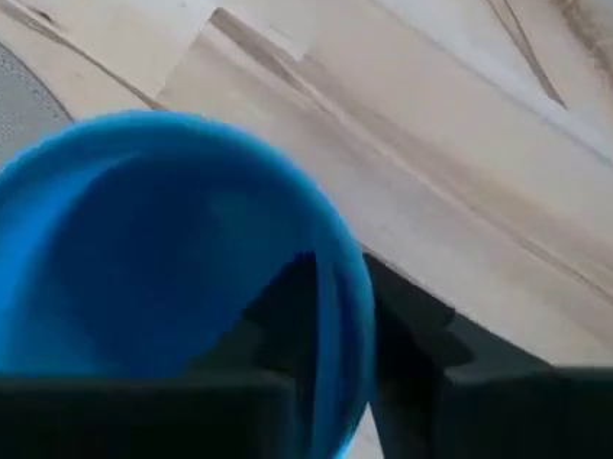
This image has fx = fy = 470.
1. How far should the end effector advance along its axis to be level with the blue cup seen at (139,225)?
Something like 1.5 cm.
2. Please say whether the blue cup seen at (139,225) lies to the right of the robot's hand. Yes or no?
no
